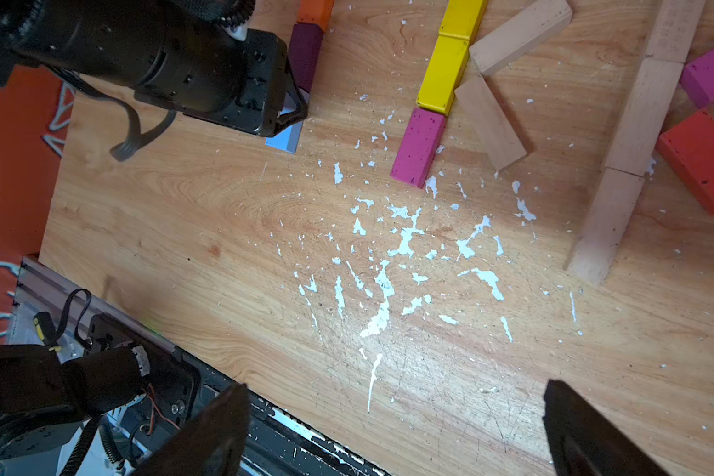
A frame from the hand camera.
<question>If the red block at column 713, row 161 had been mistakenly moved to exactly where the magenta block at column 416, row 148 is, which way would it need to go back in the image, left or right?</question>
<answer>right</answer>
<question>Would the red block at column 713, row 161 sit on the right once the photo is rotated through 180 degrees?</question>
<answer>no</answer>
